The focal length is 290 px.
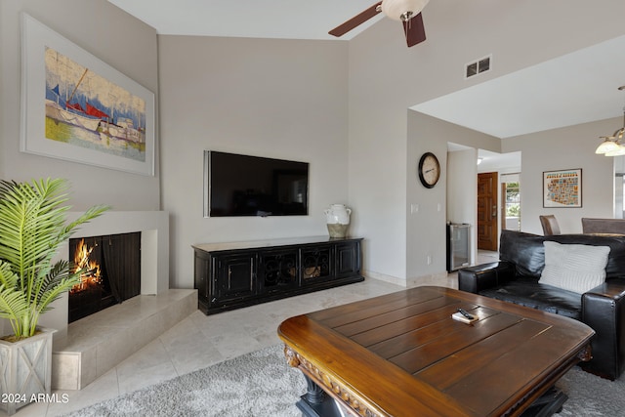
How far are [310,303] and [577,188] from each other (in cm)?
469

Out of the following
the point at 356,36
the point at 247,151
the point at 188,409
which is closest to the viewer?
the point at 188,409

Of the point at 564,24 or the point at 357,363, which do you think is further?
the point at 564,24

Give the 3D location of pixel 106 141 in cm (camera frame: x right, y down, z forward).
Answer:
(-182, -60, 260)

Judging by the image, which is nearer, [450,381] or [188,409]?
[450,381]

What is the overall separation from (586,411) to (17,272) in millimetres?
3189

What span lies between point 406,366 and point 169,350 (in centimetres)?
186

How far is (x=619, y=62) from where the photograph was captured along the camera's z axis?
107 inches

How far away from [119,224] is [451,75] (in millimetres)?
3768

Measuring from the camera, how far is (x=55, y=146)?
2.17m

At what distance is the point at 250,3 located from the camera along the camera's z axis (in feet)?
10.6

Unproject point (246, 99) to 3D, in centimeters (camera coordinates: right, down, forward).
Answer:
(-86, -143, 385)

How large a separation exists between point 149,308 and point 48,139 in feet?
4.97

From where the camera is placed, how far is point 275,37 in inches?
159

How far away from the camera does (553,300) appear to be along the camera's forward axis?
2148 millimetres

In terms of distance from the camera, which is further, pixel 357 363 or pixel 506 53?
pixel 506 53

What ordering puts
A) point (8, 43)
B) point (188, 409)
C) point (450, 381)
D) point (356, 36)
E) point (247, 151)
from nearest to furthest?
point (450, 381) < point (188, 409) < point (8, 43) < point (247, 151) < point (356, 36)

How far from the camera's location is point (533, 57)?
275cm

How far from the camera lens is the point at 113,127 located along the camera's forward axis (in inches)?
105

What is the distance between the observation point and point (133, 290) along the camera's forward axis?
2828 mm

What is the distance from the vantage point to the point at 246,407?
5.24 feet

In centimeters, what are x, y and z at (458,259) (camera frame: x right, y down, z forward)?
(242, 84, 486)

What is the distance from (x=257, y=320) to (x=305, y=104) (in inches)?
121
